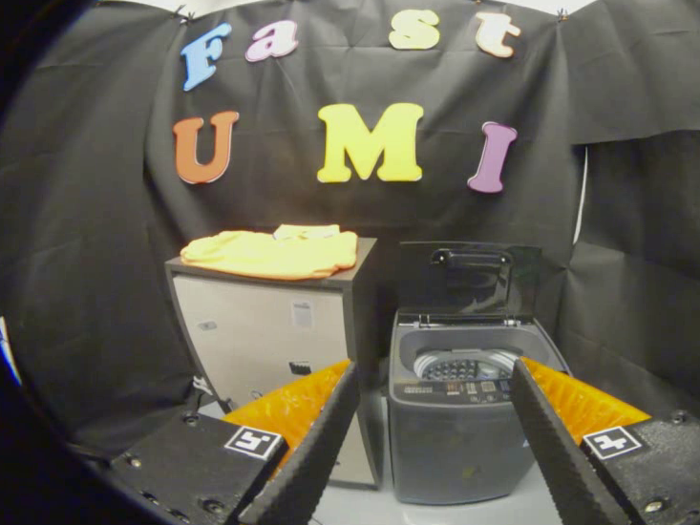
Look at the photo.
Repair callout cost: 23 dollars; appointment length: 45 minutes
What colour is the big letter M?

The letter M is yellow.

So how far away from us is the surface at (267, 409) in this picture? Use a full sentence.

The distance from the camera to the surface at (267, 409) comes out to 10.8 cm.

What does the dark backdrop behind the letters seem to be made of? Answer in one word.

Fabric

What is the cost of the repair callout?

The repair callout costs 23 dollars.

The grey washing machine located at (454, 413) — depth? Use a full sentence.

In camera coordinates, the grey washing machine located at (454, 413) has a depth of 47.5 cm.

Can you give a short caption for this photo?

A two-fingered gripper faces a cabinet and an open top-loading washing machine in front of a dark curtain with colourful letters.

What distance is the surface at (524, 193) from the camera at? Tell me briefly.

The depth of the surface at (524, 193) is 95.8 cm.

